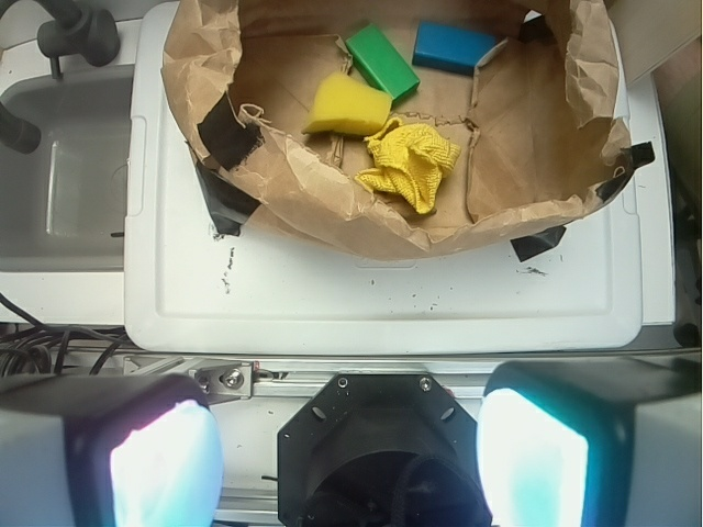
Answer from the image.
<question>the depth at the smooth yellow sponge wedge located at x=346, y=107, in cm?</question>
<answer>25.8cm</answer>
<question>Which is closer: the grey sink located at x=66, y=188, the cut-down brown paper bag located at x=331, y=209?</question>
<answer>The cut-down brown paper bag</answer>
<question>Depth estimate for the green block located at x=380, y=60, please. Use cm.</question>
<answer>27.8cm</answer>
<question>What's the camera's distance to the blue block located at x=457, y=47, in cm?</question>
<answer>27.6cm</answer>
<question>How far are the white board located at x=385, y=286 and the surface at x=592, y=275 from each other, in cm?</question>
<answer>16.7cm</answer>
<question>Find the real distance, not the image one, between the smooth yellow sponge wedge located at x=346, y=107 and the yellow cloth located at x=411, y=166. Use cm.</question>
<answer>6.7cm</answer>
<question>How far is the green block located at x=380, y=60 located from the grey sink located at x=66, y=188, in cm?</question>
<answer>33.8cm</answer>
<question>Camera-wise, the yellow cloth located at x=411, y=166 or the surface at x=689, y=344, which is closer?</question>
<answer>The yellow cloth located at x=411, y=166</answer>
